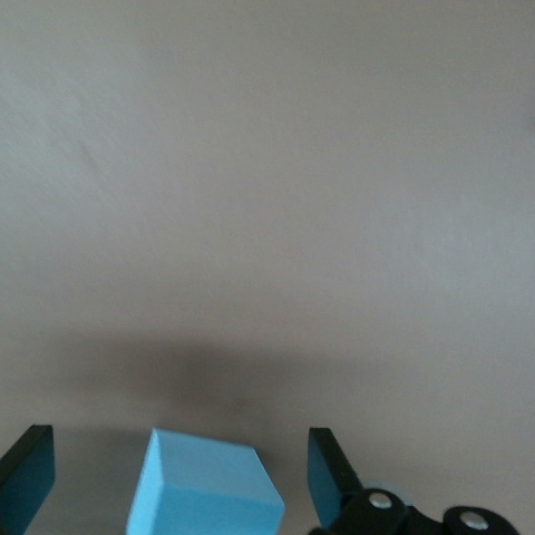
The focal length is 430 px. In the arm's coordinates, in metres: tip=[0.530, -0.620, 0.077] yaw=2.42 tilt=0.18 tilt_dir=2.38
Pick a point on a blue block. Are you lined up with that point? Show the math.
Blue block: at (206, 485)
Where the gripper would land: (165, 371)
Offset right in the image ≈ 0.012 m
Offset up in the image ≈ -0.030 m
Image right, in the arm's axes = (cos(yaw), sin(yaw)) = (cos(2.42), sin(2.42)) = (-0.751, 0.661)
Image up, in the arm's axes = (-sin(yaw), cos(yaw)) = (-0.661, -0.751)
Move = offset right × image right + offset up × image up = 0.012 × (-0.751, 0.661) + (-0.030) × (-0.661, -0.751) = (0.011, 0.030) m
New position = tip + move = (0.530, -0.620) + (0.011, 0.030) = (0.541, -0.590) m
Distance to move = √(0.011² + 0.030²) = 0.032 m
Lined up (within 0.02 m)? 0.032 ≥ 0.02, so no
